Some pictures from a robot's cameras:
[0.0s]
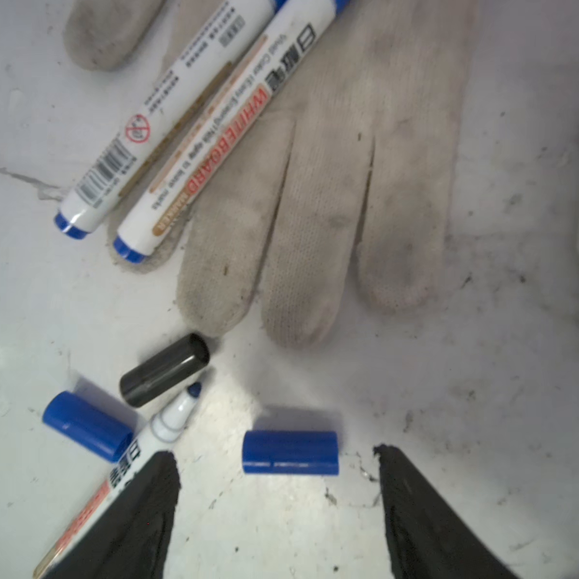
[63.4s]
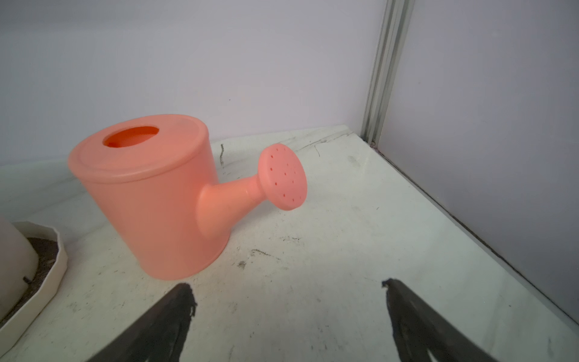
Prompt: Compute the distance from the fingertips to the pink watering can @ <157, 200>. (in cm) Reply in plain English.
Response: The gap between the jaw tips and the pink watering can @ <157, 200> is about 10.5cm.

